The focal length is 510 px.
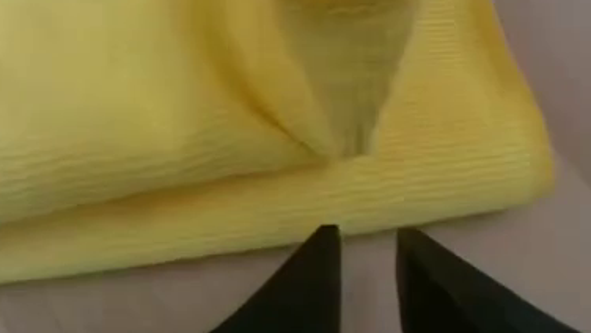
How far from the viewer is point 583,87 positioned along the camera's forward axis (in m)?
0.151

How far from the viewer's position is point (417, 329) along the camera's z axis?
0.089 meters

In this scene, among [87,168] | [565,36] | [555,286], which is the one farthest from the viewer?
[565,36]

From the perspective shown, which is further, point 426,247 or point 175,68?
point 175,68

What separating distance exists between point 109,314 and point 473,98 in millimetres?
105

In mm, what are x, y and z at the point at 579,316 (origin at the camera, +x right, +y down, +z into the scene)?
(75, 40, 130)

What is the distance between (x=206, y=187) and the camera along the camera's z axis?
0.124m

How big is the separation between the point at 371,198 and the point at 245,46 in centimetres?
4.7

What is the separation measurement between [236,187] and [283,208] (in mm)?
12

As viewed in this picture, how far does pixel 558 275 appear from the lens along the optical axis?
133 mm

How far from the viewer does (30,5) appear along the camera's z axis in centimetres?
13.0

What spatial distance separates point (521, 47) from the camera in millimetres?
153

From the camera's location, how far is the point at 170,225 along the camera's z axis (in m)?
0.122

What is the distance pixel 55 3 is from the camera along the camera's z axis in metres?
0.130

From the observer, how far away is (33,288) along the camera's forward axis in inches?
4.88

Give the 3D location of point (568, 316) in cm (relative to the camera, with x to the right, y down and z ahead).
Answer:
(7.2, 4.0, 13.0)

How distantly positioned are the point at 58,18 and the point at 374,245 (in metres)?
0.097

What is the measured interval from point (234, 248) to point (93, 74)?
0.052 meters

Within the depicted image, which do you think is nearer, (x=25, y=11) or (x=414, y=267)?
(x=414, y=267)

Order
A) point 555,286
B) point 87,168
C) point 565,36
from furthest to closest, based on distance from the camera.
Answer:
point 565,36, point 555,286, point 87,168

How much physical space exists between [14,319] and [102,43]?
0.221ft

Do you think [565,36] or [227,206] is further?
[565,36]

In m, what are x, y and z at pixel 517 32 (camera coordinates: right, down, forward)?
(0.070, -0.042, 0.155)
